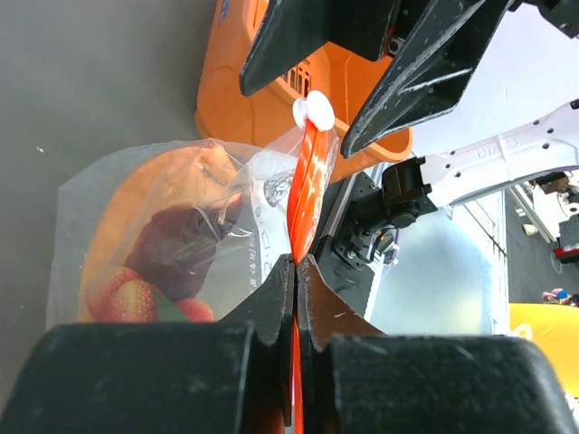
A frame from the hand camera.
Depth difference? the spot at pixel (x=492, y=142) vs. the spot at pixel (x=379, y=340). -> Relative to the camera, the spot at pixel (x=492, y=142) is deeper than the spot at pixel (x=379, y=340) by 0.423 metres.
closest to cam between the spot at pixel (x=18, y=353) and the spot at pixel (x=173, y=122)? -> Between the spot at pixel (x=18, y=353) and the spot at pixel (x=173, y=122), the one closer to the camera is the spot at pixel (x=18, y=353).
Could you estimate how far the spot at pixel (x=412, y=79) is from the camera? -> The estimated depth of the spot at pixel (x=412, y=79) from the camera is 0.165 metres.
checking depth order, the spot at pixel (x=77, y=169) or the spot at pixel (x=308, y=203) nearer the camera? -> Of the spot at pixel (x=77, y=169) and the spot at pixel (x=308, y=203), the camera is closer to the spot at pixel (x=308, y=203).
